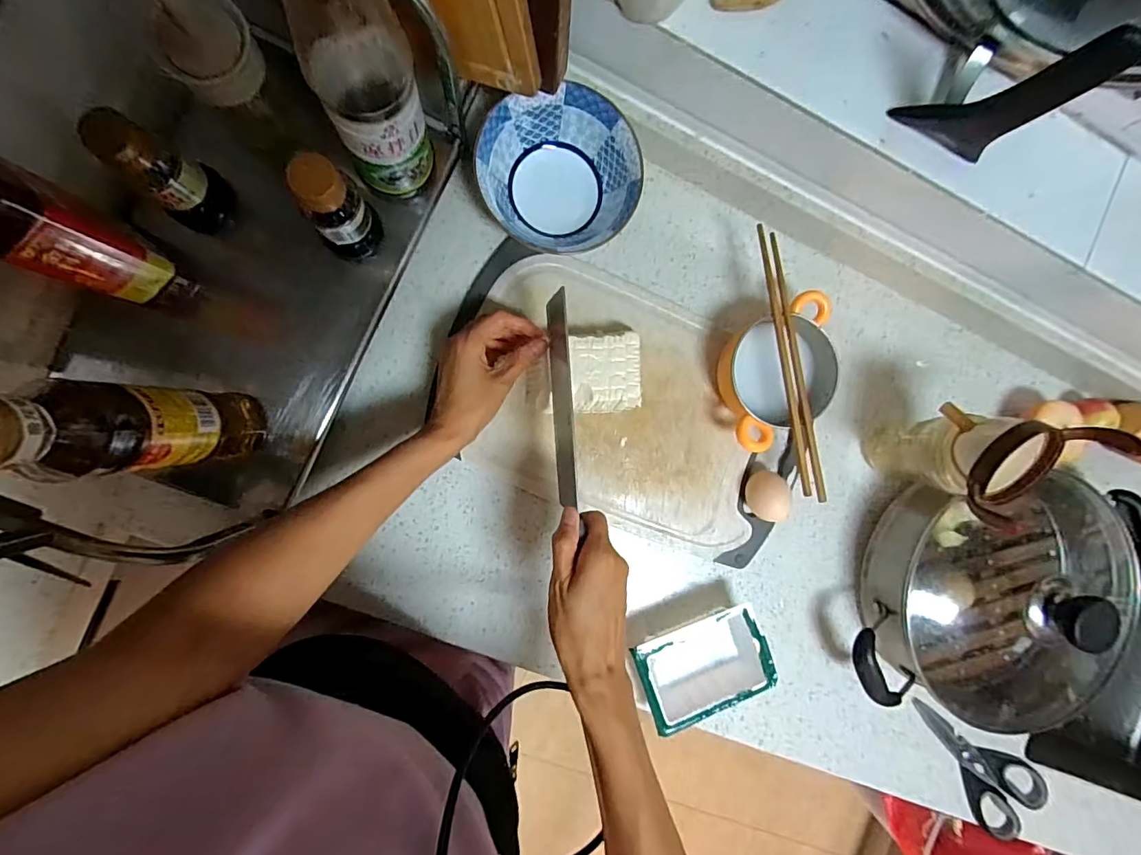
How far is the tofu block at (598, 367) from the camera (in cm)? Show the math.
Edges: (544, 375), (641, 375)
Physical size across the view ≈ 9.5 cm
Size in the image = 641 - 544 = 97 px
Focal length ≈ 500 px
Depth = focal length * physical size / size in the image = 500 * 9.5 / 97 = 49.0 cm
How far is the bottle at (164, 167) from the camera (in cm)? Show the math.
Edges: (81, 115), (232, 222)
Physical size across the view ≈ 14.0 cm
Size in the image = sqrt((232 - 81)^2 + (222 - 115)^2) = 185 px
Depth = focal length * physical size / size in the image = 500 * 14.0 / 185 = 37.8 cm
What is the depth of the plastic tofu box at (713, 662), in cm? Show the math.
Edges: (644, 695), (767, 642)
Physical size across the view ≈ 13.9 cm
Size in the image = sqrt((767 - 644)^2 + (695 - 642)^2) = 134 px
Depth = focal length * physical size / size in the image = 500 * 13.9 / 134 = 51.9 cm
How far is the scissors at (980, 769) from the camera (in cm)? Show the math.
Edges: (912, 699), (1042, 808)
Physical size across the view ≈ 20.0 cm
Size in the image = sqrt((1042 - 912)^2 + (808 - 699)^2) = 170 px
Depth = focal length * physical size / size in the image = 500 * 20.0 / 170 = 58.8 cm
